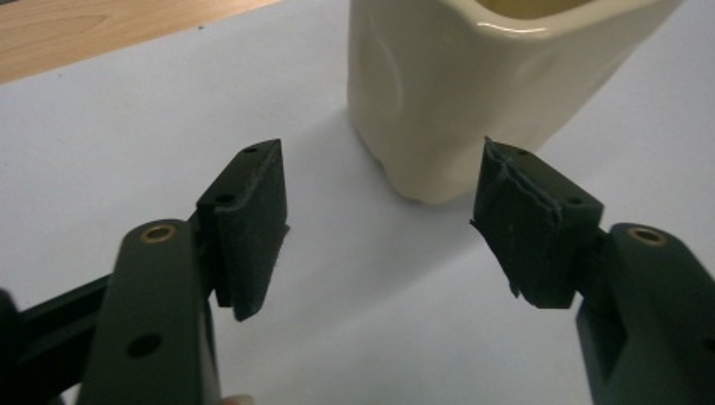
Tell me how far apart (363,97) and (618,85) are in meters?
0.171

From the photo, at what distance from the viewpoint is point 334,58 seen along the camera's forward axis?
0.717 ft

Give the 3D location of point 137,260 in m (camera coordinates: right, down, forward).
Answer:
(-0.042, 0.011, 0.069)

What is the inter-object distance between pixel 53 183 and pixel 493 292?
21.6cm

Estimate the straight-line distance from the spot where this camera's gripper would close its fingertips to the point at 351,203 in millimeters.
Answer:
74

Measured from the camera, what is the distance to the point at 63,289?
0.513 ft

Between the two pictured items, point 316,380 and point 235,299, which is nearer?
point 235,299

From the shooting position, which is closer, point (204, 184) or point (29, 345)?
point (29, 345)

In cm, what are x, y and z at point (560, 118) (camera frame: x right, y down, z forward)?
(7.9, -3.3, 14.2)

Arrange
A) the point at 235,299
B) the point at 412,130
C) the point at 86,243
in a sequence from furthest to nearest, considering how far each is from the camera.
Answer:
the point at 86,243
the point at 412,130
the point at 235,299

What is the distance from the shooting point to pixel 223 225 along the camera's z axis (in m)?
0.077

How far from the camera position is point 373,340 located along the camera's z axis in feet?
0.512

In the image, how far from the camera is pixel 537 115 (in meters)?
0.126

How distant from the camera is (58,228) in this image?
0.167 meters

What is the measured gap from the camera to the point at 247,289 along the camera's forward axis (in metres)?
0.085

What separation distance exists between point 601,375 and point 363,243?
0.115 m

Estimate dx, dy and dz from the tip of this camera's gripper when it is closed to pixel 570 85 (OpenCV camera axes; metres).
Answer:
(0.063, -0.033, 0.008)

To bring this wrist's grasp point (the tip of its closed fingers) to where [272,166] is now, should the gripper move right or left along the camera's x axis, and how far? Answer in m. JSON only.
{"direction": "left", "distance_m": 0.028}

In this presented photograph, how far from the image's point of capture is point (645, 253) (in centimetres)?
6.9

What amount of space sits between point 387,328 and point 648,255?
0.357 feet

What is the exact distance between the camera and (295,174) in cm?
18.6

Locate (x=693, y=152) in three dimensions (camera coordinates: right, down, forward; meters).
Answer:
(0.189, -0.028, 0.205)

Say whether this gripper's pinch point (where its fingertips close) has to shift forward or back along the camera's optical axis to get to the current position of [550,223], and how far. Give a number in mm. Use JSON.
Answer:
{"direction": "back", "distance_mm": 30}

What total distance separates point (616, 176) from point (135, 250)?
8.76 inches

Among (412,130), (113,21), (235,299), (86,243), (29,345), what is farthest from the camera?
(113,21)

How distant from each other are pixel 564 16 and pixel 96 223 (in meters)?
0.197

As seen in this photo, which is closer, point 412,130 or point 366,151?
point 412,130
